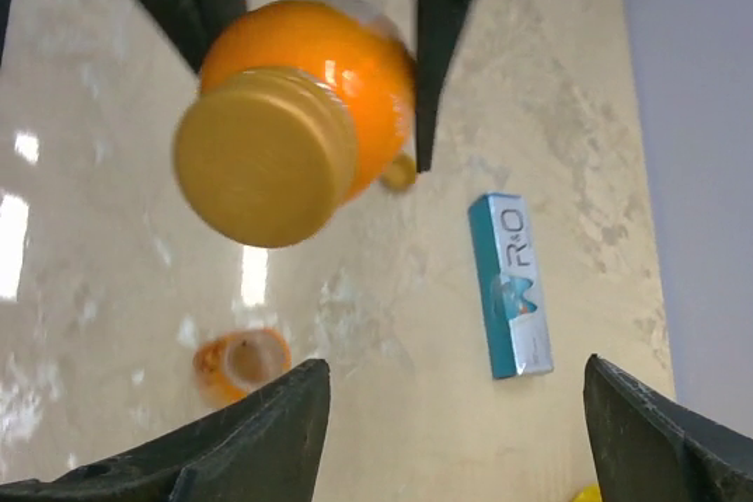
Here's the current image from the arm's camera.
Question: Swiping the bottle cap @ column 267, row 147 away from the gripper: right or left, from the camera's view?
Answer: left

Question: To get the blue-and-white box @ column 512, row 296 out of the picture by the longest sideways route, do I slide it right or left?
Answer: left

